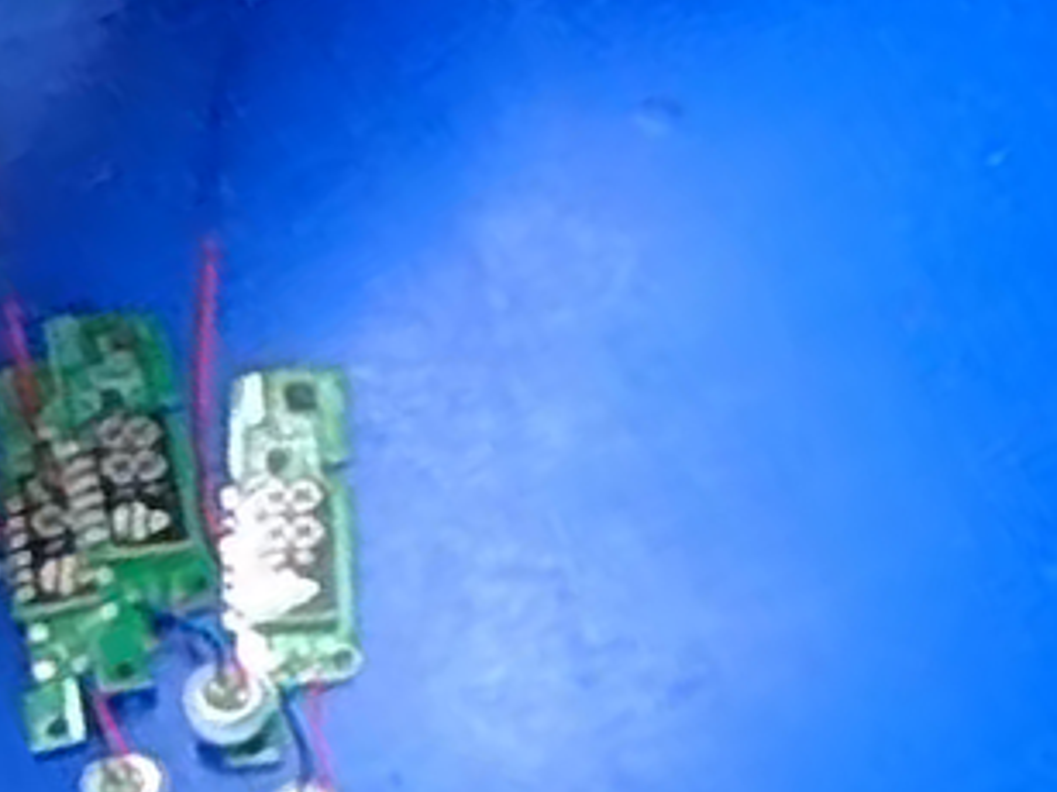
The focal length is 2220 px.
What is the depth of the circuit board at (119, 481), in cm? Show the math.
Opposite edges: (99, 310), (157, 614)
True size ≈ 3.2 cm
Size in the image = √((157 − 99)² + (614 − 310)²) = 309 px
Distance from the camera = focal length × true size ÷ size in the image = 2220 × 3.2 ÷ 309 = 23.0 cm
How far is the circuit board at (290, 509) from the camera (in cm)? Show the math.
Opposite edges: (278, 365), (299, 690)
True size ≈ 3.4 cm
Size in the image = √((299 − 278)² + (690 − 365)²) = 326 px
Distance from the camera = focal length × true size ÷ size in the image = 2220 × 3.4 ÷ 326 = 23.2 cm
